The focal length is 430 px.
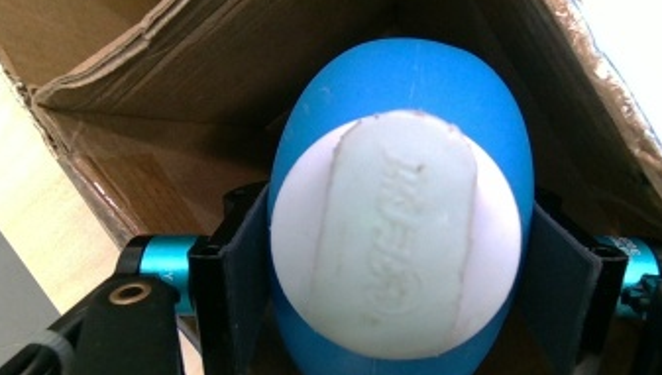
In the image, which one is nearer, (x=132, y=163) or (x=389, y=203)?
(x=389, y=203)

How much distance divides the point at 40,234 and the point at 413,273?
1.052 ft

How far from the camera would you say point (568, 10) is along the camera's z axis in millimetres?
77

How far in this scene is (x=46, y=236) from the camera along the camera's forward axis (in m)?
0.304

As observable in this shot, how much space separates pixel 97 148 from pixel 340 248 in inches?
2.43

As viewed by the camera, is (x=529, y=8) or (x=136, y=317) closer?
(x=136, y=317)

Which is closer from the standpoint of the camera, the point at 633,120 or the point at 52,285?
the point at 633,120

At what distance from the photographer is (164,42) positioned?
0.090 m

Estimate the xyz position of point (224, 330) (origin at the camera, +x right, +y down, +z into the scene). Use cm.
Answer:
(-1.9, 2.6, 7.6)

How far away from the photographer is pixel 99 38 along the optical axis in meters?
0.135

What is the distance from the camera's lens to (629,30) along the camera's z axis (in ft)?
0.719

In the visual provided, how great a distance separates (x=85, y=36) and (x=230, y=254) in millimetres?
93

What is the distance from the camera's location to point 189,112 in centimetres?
14.2

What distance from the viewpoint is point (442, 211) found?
0.223 feet

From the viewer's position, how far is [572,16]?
7.6cm

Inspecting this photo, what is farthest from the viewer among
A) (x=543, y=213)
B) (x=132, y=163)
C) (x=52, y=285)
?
(x=52, y=285)

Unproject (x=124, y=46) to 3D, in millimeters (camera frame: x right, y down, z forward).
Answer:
(-40, -27, 85)

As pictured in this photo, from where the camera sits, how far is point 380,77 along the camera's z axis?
7.8 cm

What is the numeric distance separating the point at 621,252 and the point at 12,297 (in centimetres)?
137.5

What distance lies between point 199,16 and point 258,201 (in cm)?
4.0

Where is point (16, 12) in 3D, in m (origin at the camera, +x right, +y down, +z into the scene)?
(-0.073, -0.041, 0.104)

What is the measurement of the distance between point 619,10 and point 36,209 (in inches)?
15.05

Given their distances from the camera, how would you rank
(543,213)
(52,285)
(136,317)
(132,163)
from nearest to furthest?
(136,317)
(543,213)
(132,163)
(52,285)
